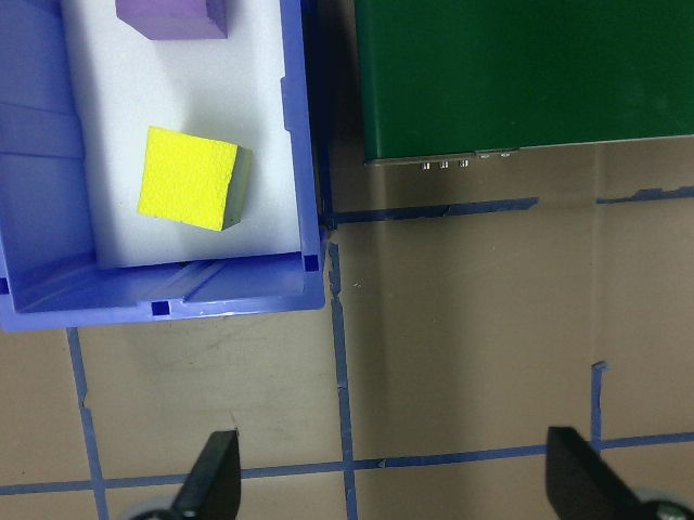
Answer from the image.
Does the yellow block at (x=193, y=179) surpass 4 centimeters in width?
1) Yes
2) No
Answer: 1
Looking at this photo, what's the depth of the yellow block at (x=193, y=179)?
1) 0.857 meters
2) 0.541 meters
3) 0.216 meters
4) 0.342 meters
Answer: 4
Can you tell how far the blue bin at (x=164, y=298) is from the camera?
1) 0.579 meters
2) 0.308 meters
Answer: 2
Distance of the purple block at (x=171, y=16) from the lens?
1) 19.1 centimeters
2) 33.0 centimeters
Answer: 2
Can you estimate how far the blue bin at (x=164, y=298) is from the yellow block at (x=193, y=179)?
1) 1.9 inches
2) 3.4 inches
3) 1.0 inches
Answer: 2
